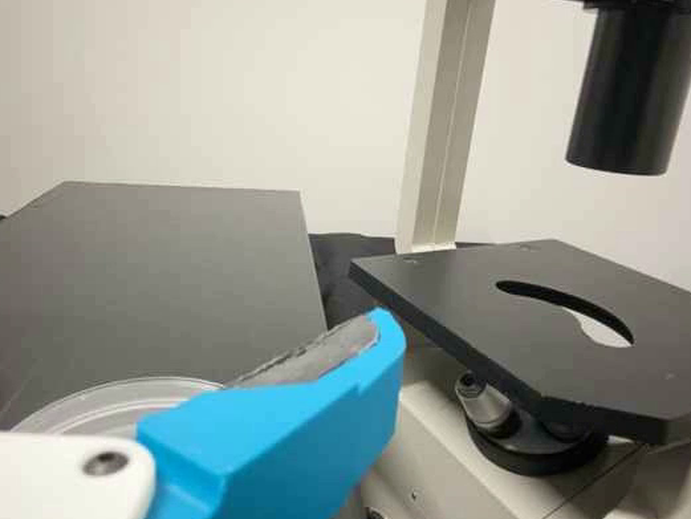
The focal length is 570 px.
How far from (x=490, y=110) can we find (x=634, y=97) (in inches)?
37.51

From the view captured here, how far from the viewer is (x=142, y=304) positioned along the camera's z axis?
0.344 metres

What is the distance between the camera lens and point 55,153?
3.804ft

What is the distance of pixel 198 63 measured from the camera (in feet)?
3.669

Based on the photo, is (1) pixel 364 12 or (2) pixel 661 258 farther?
(2) pixel 661 258

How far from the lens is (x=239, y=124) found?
1163 millimetres

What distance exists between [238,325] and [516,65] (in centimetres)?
101.8

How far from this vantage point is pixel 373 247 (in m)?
1.146

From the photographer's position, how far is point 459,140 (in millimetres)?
427

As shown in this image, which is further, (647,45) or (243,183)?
(243,183)

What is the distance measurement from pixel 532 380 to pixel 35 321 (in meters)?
0.257

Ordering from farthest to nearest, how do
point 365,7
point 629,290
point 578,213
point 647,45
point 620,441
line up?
point 578,213, point 365,7, point 629,290, point 620,441, point 647,45

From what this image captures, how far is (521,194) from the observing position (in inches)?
49.10

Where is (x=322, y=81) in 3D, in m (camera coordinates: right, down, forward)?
(-0.045, -0.355, 1.148)

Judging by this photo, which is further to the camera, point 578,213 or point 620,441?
point 578,213

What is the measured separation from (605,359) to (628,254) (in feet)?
3.724

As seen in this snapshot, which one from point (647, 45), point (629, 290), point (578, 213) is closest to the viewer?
point (647, 45)

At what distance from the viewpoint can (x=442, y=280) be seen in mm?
356

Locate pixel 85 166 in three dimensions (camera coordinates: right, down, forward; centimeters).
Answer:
(-53.6, -19.2, 117.1)

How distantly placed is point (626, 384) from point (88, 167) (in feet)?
3.774

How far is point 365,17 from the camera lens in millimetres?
1116

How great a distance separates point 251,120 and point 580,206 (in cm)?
71.7

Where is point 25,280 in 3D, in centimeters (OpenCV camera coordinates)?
(-20.4, 1.4, 36.4)
